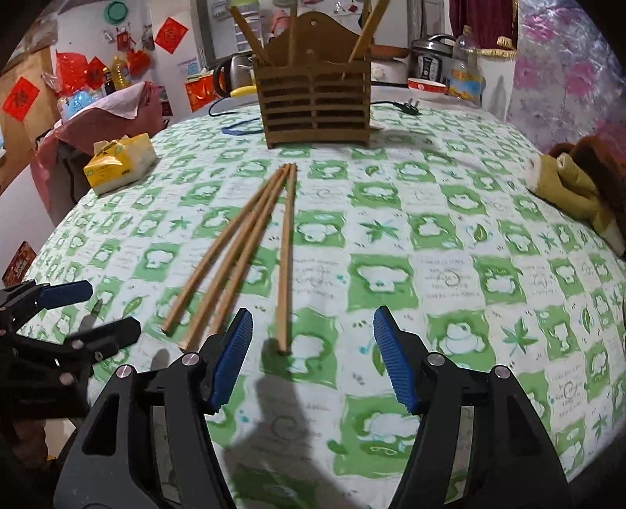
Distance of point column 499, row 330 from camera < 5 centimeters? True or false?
false
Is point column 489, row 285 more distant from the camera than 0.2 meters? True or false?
false
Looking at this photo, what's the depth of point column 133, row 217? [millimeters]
231
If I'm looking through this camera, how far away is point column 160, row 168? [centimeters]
32.0
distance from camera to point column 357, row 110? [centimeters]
26.3
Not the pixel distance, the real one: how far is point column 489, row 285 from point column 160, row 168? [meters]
0.444
